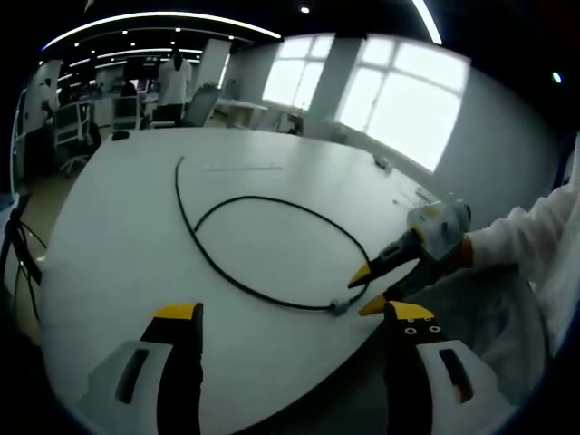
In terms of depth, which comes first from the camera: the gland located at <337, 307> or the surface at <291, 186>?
gland located at <337, 307>
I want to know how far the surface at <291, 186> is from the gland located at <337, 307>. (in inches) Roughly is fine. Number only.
16
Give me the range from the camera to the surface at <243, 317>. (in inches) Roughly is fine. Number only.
9
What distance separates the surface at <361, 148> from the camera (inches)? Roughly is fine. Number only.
97
